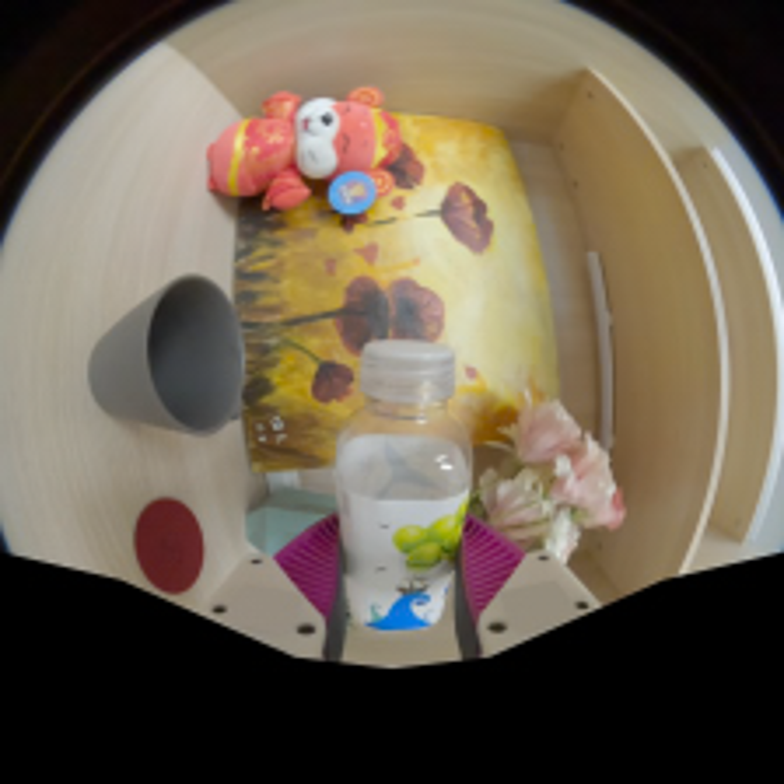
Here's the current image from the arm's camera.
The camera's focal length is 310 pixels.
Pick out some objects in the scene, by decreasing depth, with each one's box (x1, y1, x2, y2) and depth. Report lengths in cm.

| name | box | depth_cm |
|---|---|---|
| yellow floral placemat | [234, 116, 560, 472] | 34.1 |
| light green box | [245, 486, 336, 556] | 29.0 |
| pink flower bouquet | [472, 399, 626, 564] | 24.3 |
| dark red round coaster | [136, 500, 203, 595] | 18.0 |
| gray cup | [88, 276, 245, 434] | 17.7 |

